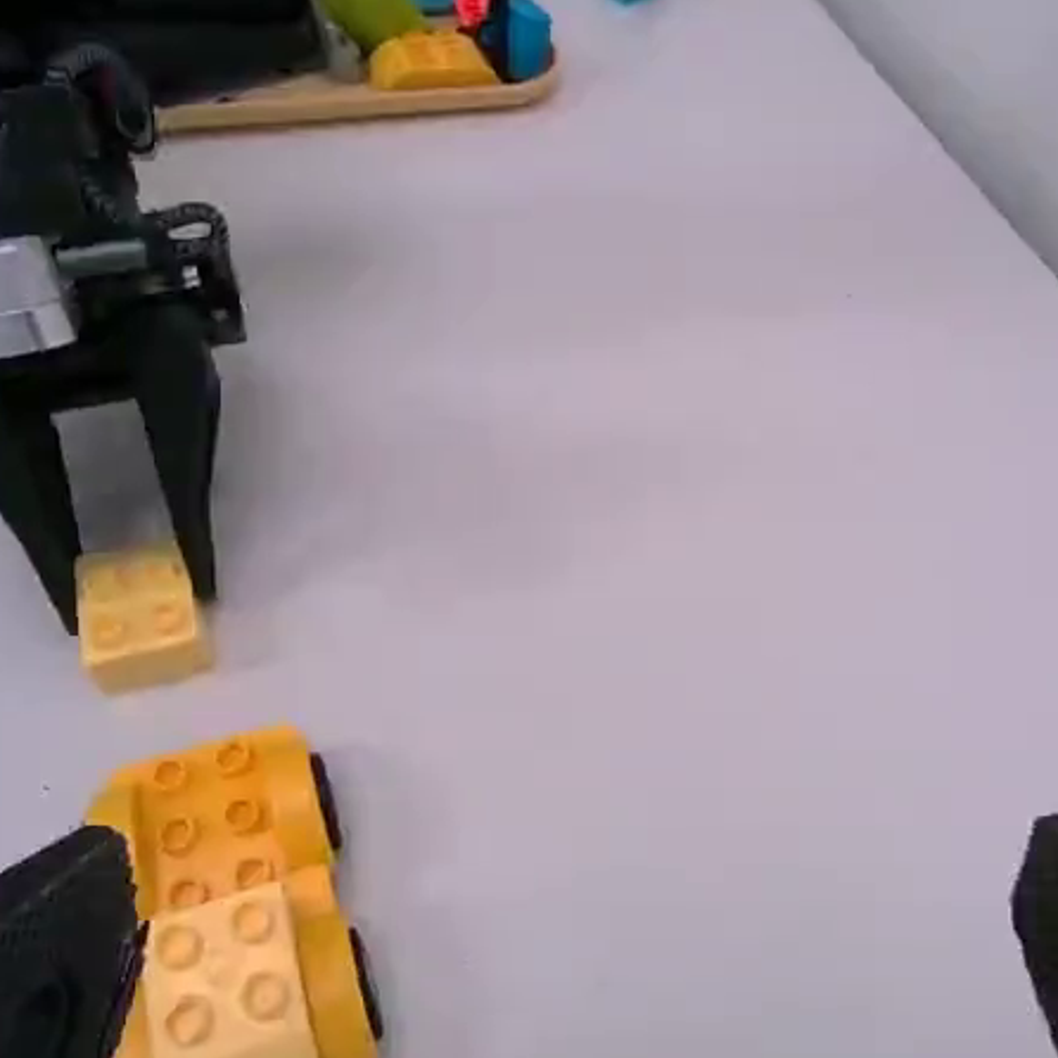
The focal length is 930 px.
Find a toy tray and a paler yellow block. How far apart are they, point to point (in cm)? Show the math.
Toy tray: at (304, 100), depth ≈ 43.7 cm
Paler yellow block: at (141, 629), depth ≈ 26.9 cm
Gap in the image plane ≈ 23.3 cm
Depth gap = 43.7 − 26.9 = 16.8 cm
Total distance = √(gap in the image plane² + depth gap²) = √(23.3² + 16.8²) = 28.7 cm
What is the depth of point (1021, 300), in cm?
42.9
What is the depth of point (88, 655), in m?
0.263
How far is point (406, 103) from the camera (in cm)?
45.1
